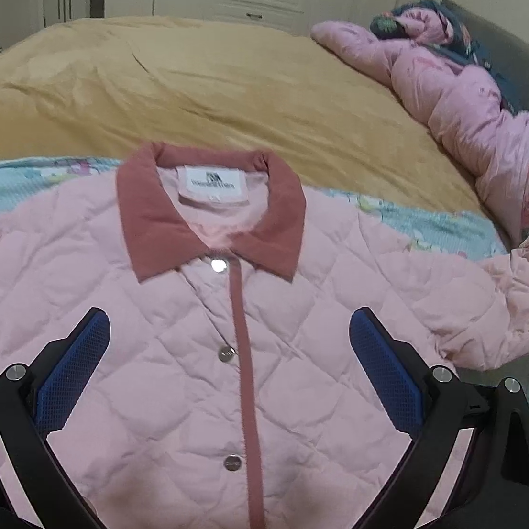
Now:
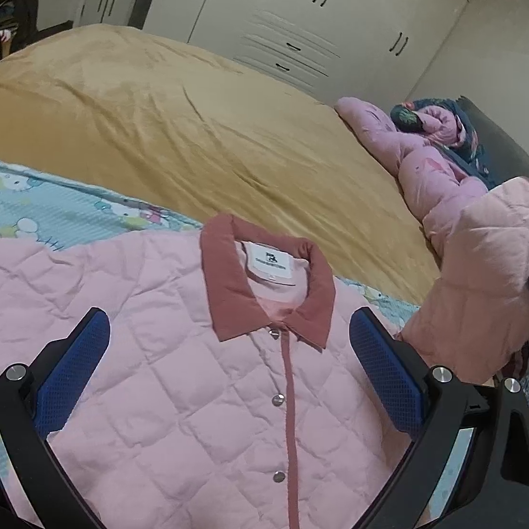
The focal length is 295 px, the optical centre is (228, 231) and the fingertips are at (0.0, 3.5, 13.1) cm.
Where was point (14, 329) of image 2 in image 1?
out of view
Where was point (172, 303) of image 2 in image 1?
[82, 246]
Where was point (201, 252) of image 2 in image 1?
[116, 186]
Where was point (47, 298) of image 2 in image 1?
out of view
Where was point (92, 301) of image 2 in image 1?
[3, 261]
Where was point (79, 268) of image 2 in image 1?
out of view
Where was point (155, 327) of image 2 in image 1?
[62, 276]
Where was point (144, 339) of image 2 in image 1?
[51, 292]
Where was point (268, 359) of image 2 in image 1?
[205, 298]
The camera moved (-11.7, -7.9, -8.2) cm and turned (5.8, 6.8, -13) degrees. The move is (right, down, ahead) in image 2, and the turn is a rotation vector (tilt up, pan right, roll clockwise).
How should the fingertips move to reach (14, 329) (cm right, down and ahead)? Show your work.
Match in image 1: out of view, so can't triangulate
Depth by eye ≈ 22.0 cm
Right of the camera ≈ -20.8 cm
Down from the camera ≈ 9.6 cm
From the fingertips = (right, down, depth) − fingertips = (-20.8, 9.6, 22.0) − (0.0, 3.5, 13.1) = (-20.8, 6.1, 8.9) cm
Between the fingers? no
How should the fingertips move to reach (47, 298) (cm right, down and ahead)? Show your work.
Match in image 1: out of view, so can't triangulate
Depth by eye ≈ 26.4 cm
Right of the camera ≈ -19.2 cm
Down from the camera ≈ 7.1 cm
From the fingertips = (right, down, depth) − fingertips = (-19.2, 7.1, 26.4) − (0.0, 3.5, 13.1) = (-19.2, 3.6, 13.3) cm
Between the fingers? no
